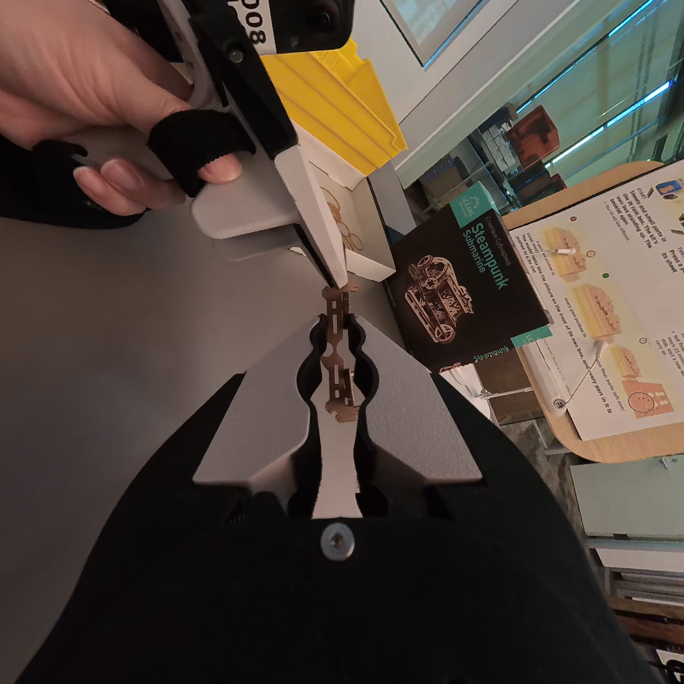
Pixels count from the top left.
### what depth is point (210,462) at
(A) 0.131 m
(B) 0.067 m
B

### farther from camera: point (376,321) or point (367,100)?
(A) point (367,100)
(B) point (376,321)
A

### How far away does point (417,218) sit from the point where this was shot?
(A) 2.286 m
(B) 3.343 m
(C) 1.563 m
B

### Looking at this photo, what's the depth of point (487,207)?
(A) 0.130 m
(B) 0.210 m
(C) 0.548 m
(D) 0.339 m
D

